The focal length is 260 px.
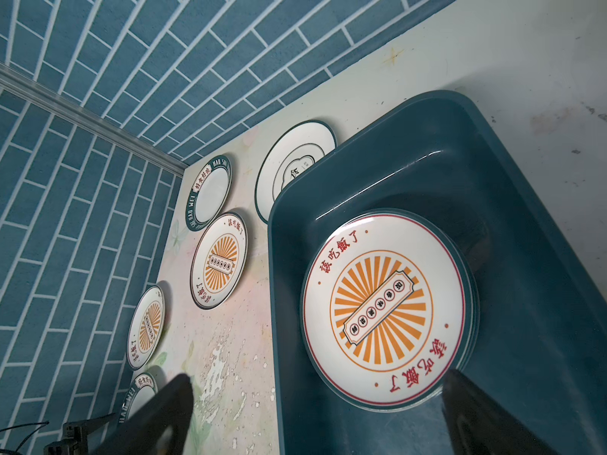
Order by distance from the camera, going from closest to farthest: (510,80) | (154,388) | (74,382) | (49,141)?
(510,80), (154,388), (74,382), (49,141)

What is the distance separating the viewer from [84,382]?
59.8cm

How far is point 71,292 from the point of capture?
610 millimetres

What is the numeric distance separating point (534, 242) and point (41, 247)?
2.793ft

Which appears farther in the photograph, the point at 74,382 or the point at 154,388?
the point at 74,382

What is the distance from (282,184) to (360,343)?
0.29 meters

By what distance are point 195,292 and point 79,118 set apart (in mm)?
524

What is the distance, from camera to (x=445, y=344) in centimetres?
19.7

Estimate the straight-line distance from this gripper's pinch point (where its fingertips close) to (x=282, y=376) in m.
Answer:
0.19

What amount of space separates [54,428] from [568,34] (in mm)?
1030

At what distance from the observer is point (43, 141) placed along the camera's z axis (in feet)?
2.04

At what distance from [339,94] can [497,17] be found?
22.1 centimetres

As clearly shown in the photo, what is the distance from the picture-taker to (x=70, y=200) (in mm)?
641

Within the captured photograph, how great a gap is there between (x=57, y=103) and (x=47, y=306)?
439 mm

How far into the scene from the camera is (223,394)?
0.40 m

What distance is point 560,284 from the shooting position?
16.1 centimetres

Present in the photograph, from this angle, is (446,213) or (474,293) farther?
(446,213)

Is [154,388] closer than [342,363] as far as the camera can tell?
No

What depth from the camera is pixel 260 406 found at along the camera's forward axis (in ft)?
1.14

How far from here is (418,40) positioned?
1.224 ft

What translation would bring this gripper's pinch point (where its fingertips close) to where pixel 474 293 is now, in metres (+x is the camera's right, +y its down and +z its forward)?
(0.138, -0.003, 0.111)

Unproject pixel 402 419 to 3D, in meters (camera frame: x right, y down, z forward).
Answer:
(0.095, 0.171, 0.234)

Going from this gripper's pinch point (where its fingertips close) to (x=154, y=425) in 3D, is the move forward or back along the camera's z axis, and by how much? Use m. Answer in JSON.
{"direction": "back", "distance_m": 0.021}

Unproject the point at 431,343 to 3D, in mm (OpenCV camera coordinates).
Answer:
(106, 90, 205)

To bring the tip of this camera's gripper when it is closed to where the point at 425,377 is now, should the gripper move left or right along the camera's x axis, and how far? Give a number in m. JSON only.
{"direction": "right", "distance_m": 0.096}

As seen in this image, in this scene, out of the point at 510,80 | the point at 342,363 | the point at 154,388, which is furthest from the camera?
the point at 154,388

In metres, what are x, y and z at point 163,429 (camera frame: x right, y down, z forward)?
(-0.041, 0.056, 0.075)
